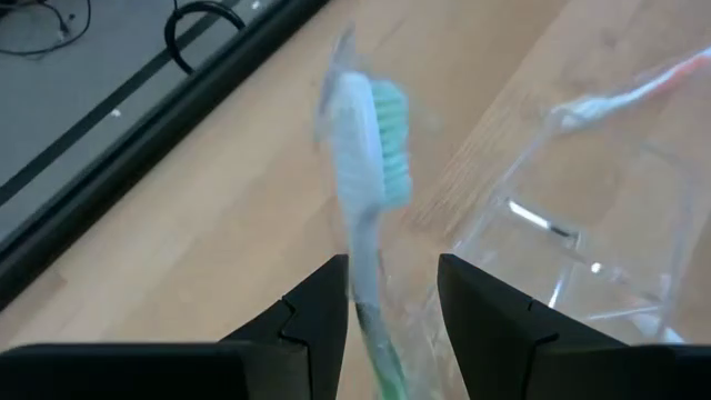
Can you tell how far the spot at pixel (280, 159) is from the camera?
9.4in
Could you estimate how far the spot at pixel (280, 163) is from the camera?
9.4in
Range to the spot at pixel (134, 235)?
8.9in
